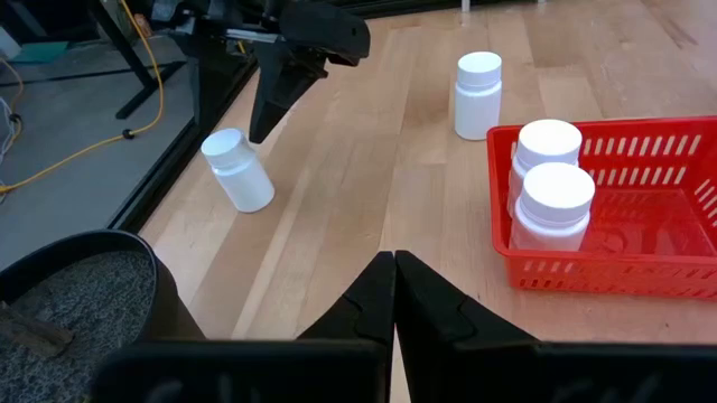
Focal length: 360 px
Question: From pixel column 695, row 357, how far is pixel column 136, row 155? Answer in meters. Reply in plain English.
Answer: About 2.26 metres.

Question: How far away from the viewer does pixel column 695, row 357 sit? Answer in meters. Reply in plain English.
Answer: Depth: 0.03 metres.

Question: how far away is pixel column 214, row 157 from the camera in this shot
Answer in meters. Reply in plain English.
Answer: 0.29 metres from the camera.

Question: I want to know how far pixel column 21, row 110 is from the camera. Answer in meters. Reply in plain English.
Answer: 2.62 metres, roughly.

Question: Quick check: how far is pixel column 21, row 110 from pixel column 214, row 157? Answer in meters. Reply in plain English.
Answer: Around 3.39 metres.

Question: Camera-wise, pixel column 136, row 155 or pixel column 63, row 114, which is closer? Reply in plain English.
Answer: Pixel column 136, row 155 is the nearer one.

